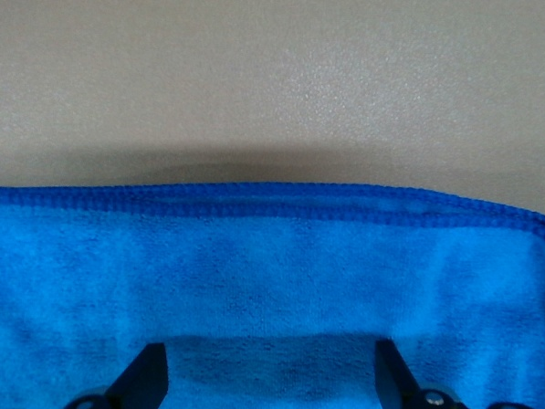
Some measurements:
distance from camera to the towel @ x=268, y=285	14.0 centimetres
Fingers up or down in cam image for the towel	up
